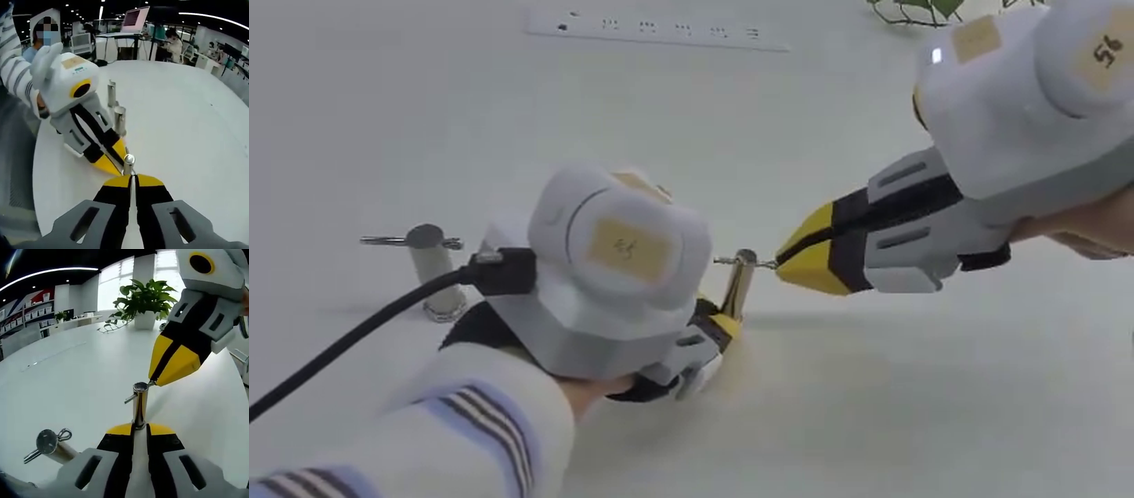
Question: Depth comparison between the white desk at (68,379) and the potted plant at (144,299): which is farther?
Answer: The potted plant.

Question: what is distance between the potted plant at (144,299) and the surface at (135,390)
A rough figure will do.
Answer: Approx. 63cm.

Question: Say how far the upright metal pin at (139,401) is from the white desk at (68,379). A rough figure will do.
Answer: Approx. 18cm.

Question: Check whether the distance from the camera to the surface at (62,313) exceeds 130cm. (Y/N)
Answer: Y.

Question: Could you figure out which of the surface at (218,411) and the upright metal pin at (139,401) is farther away?
Answer: The surface at (218,411).

